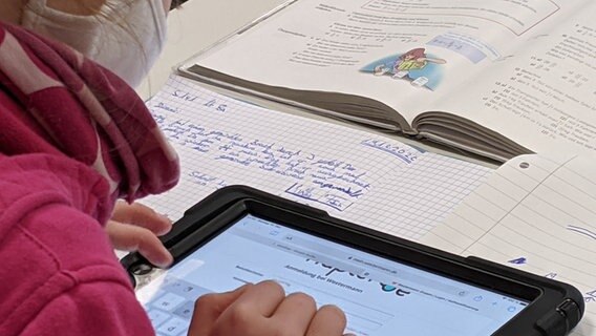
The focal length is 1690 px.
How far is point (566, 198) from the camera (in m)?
1.083
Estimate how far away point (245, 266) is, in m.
0.999
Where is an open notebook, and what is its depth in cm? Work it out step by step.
Position in the image: (306, 164)
Opposite edges: (158, 123), (464, 195)
Size in pixels = sqrt((464 - 158)^2 + (195 - 123)^2) = 314 px
Actual size: about 21.5 cm
Distance = focal length * actual size / size in pixels = 1690 * 21.5 / 314 = 115.7 cm
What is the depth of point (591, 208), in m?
1.074
